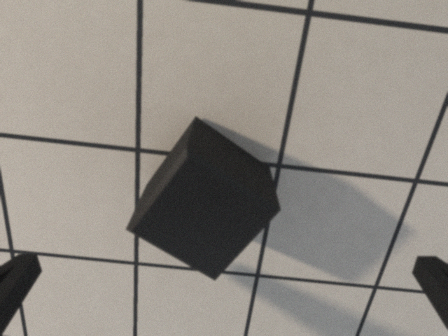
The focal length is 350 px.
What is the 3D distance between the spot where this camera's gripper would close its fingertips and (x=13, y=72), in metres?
0.081

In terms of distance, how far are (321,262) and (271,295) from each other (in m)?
0.023

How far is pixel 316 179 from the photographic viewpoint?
0.114 meters

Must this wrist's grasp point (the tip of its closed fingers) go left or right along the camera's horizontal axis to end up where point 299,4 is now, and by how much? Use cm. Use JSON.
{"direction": "right", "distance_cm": 1.9}

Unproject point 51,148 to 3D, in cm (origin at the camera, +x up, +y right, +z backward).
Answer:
(0.6, -5.4, -11.0)

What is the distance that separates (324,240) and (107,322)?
91 mm

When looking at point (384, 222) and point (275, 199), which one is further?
point (384, 222)

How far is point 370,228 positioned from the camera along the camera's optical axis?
0.397 feet

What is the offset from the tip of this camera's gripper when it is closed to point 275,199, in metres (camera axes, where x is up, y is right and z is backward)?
(0.016, 0.013, 0.000)

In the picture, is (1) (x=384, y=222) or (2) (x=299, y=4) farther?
(1) (x=384, y=222)

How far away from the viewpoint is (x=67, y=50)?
0.098 metres

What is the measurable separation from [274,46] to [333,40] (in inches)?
0.63

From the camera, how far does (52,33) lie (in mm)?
96

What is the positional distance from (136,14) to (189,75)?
21 millimetres

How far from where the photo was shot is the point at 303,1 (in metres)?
0.092

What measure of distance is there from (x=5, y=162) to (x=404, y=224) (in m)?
0.133

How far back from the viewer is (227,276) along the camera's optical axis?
0.428ft

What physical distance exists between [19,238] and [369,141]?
4.82 inches

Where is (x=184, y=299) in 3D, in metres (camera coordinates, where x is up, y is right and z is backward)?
(-0.050, -0.015, -0.135)

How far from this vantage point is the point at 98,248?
4.96 inches

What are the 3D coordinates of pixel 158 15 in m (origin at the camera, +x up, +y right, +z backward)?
(0.041, -0.018, -0.094)

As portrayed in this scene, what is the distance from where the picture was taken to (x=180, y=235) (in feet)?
0.293

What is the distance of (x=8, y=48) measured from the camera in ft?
0.322
